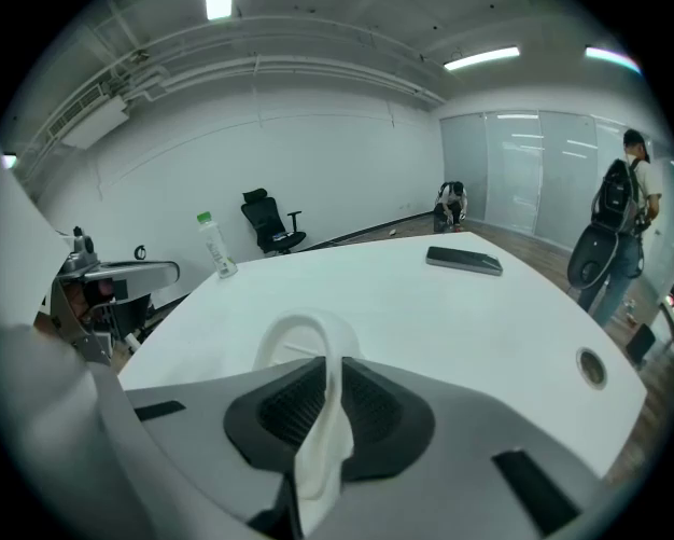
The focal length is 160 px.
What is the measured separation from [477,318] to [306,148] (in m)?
2.733

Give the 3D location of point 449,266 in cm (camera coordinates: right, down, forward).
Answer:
(23.3, -0.8, 29.8)

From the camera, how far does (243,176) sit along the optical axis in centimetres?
183.3

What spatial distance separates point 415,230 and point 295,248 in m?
2.243

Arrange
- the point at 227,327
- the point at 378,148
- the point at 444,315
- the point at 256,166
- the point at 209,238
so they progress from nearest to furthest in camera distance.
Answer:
the point at 444,315 < the point at 227,327 < the point at 209,238 < the point at 256,166 < the point at 378,148

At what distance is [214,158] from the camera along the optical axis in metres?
1.564

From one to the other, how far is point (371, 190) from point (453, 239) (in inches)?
110.94

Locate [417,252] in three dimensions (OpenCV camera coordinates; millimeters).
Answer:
(200, -44, 380)

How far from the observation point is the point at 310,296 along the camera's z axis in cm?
30.6

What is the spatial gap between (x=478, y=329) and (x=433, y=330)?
67 mm

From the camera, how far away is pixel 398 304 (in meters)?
0.249

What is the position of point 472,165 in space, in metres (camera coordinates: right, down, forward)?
(2.935, -2.301, 2.589)

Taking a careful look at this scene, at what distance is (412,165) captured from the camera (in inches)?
118.14

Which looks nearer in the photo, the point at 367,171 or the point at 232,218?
the point at 232,218

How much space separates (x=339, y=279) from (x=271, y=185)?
2298mm

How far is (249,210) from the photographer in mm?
1878

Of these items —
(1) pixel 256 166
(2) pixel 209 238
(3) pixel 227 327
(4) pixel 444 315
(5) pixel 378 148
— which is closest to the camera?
(4) pixel 444 315

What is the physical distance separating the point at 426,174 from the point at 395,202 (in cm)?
120.7

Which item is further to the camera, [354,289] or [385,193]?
[385,193]

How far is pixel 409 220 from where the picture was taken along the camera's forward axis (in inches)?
138.26

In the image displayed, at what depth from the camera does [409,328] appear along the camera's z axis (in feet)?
0.674

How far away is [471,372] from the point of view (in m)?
0.132

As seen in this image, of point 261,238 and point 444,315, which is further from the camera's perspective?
point 261,238
